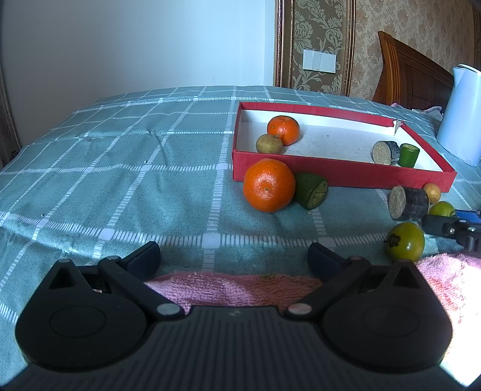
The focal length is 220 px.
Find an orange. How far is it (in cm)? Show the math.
Position in the image: (269, 182)
Endpoints: (264, 211), (274, 159)
Size in pixels = √((274 − 264)² + (211 − 159)²) = 53 px
Real size ≈ 4.2 cm
Distance = focal length × real size / size in pixels = 220 × 4.2 / 53 = 17.4 cm
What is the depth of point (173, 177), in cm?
23.2
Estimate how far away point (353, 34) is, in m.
0.732
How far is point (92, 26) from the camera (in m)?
0.569
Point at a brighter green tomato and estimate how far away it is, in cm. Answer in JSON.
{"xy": [405, 241], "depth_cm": 12.4}
